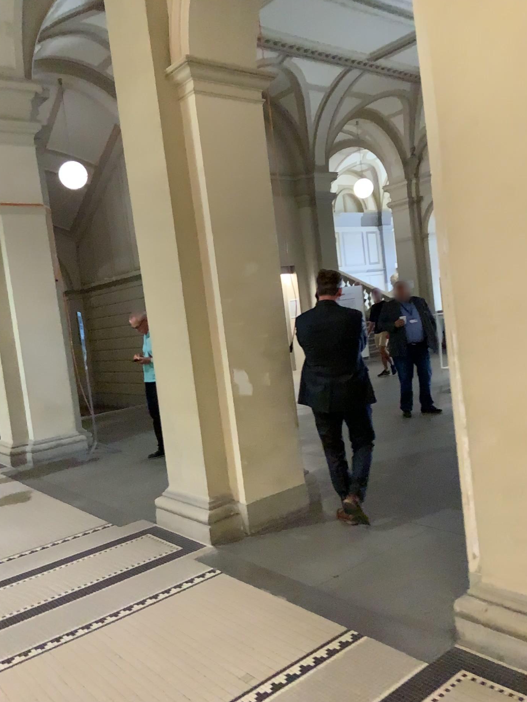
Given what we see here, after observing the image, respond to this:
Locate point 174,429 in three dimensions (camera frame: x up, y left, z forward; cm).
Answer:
(-57, 65, 443)

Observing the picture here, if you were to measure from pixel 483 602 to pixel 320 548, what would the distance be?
4.66ft

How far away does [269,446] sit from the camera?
4.41 meters

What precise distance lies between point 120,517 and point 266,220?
263 centimetres

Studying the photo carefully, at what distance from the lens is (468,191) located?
2.39 meters

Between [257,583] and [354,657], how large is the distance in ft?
3.02

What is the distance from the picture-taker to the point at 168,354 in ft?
14.3

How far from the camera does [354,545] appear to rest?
3808 mm

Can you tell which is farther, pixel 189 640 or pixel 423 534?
pixel 423 534

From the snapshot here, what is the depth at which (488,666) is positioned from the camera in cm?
243

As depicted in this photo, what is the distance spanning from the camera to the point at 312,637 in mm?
2797

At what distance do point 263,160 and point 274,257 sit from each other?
2.28 ft

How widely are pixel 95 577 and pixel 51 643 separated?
28.9 inches

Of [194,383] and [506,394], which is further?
[194,383]

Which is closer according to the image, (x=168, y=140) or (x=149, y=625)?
(x=149, y=625)

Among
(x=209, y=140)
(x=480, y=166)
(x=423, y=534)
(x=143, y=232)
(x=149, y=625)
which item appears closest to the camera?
(x=480, y=166)

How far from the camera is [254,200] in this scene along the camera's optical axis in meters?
4.34

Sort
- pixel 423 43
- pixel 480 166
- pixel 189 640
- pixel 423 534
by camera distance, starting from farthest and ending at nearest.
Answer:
pixel 423 534
pixel 189 640
pixel 423 43
pixel 480 166

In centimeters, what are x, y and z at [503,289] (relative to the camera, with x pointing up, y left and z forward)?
(24, -91, 232)

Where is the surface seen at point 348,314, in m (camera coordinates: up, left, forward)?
(0.24, -0.57, 4.08)

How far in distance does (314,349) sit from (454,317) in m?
1.53

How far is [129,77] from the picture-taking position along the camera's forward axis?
167 inches

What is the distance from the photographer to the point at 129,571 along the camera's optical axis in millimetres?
3789
